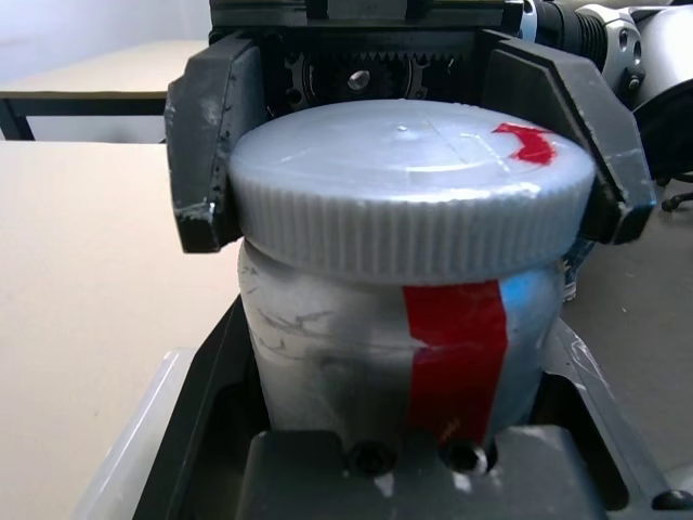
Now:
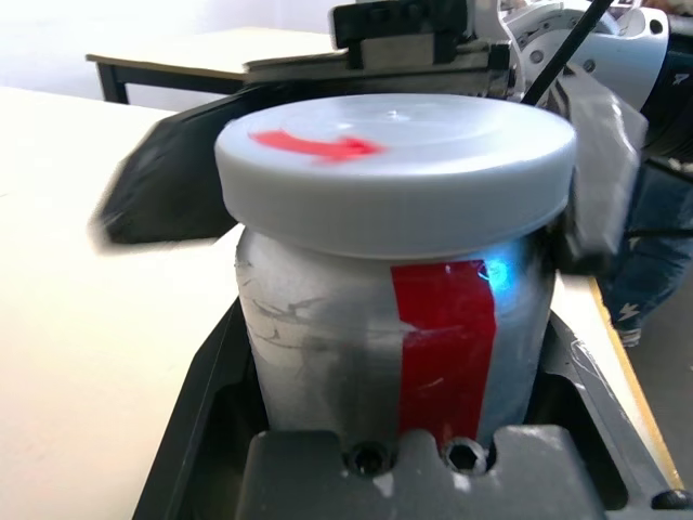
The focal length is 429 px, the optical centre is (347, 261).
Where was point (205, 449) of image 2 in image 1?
on the gripper
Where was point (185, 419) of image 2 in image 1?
on the gripper
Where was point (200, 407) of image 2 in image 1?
on the gripper
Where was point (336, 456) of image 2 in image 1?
on the gripper
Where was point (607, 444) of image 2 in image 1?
on the gripper
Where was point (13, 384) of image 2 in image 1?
out of view
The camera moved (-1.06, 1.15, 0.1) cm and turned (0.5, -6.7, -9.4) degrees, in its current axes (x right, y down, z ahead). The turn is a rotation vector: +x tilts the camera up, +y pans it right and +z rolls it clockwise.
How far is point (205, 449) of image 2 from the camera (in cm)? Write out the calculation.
Same point in image 1: it moves with the camera, so can't triangulate
Estimated depth ~ 7.5 cm
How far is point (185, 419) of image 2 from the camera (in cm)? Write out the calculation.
Same point in image 1: it moves with the camera, so can't triangulate
Estimated depth ~ 7.8 cm
